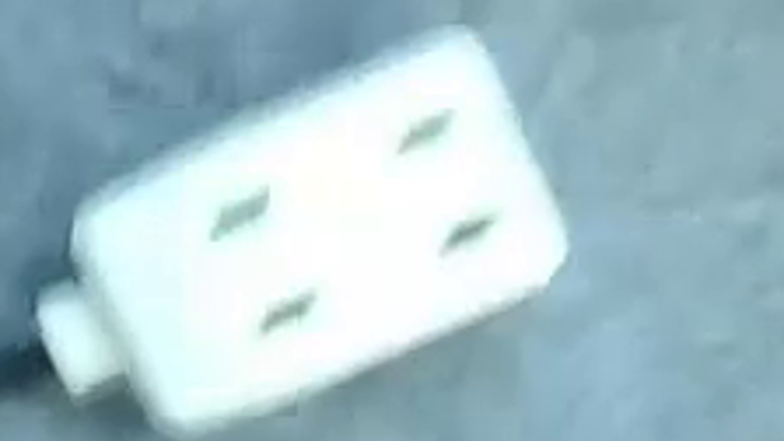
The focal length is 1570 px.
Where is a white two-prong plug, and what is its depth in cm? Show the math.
Pixel: (376, 211)
Opposite edges: (49, 354), (527, 145)
Size in the image = √((527 − 49)² + (354 − 145)²) = 522 px
Physical size ≈ 5.8 cm
Depth = focal length × physical size ÷ size in the image = 1570 × 5.8 ÷ 522 = 17.4 cm
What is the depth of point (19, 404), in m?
0.186
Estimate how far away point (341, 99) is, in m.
0.171
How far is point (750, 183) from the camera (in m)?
0.195
